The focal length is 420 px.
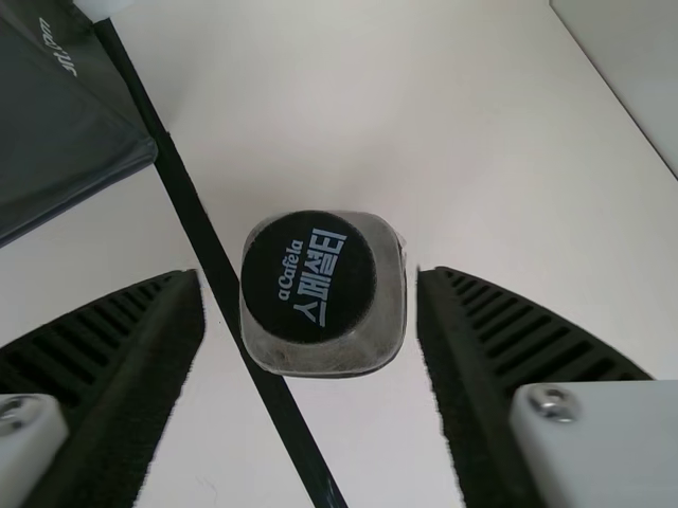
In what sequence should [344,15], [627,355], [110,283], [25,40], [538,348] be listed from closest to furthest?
[538,348] → [25,40] → [627,355] → [110,283] → [344,15]

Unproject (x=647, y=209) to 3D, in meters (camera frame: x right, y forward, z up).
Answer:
(0.210, 0.280, 0.030)

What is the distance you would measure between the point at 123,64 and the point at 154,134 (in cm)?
6.6

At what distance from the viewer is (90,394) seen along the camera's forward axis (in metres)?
0.07

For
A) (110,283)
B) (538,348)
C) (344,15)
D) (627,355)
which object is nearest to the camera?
(538,348)

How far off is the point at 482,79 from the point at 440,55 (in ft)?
0.12

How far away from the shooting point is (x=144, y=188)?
300mm

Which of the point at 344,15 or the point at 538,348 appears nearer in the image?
the point at 538,348

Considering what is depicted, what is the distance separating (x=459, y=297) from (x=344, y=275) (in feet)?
0.11

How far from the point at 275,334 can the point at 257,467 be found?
0.614 feet

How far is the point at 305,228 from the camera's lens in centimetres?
12.0

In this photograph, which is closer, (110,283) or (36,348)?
(36,348)

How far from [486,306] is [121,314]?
0.08 metres

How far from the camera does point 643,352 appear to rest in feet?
0.87

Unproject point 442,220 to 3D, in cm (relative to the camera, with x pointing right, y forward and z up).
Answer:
(7.0, 28.5, 2.3)

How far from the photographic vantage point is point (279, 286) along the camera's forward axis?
118 millimetres

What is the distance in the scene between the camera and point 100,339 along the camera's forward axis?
0.278 ft

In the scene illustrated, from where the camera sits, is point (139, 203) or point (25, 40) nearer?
point (25, 40)

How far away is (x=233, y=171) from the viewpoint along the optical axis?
0.30 metres

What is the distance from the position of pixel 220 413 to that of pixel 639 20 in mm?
369

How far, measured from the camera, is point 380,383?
268 mm

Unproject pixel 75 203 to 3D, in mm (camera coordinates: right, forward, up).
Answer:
(-190, 297, 36)

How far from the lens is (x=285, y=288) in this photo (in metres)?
0.12
